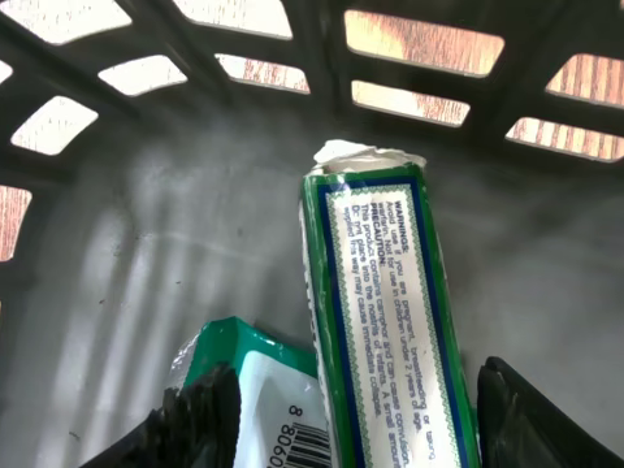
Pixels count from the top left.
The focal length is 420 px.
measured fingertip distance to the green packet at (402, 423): 20 mm
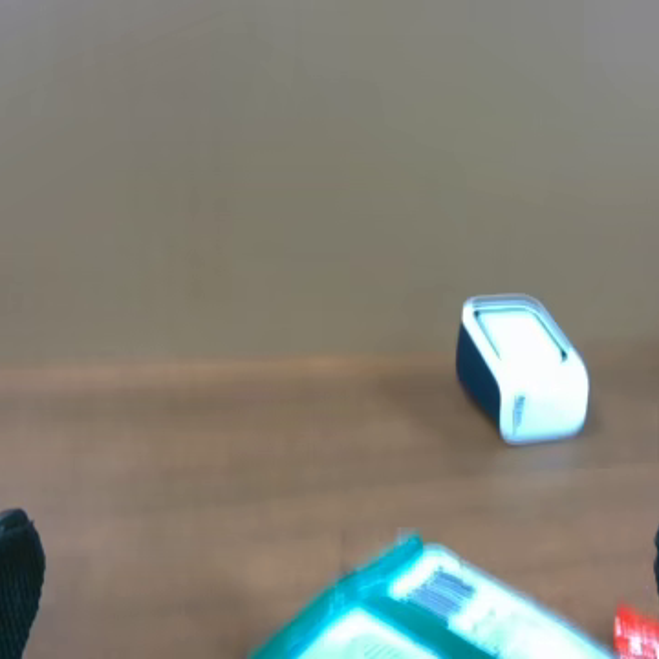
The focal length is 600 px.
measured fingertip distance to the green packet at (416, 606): 251 mm
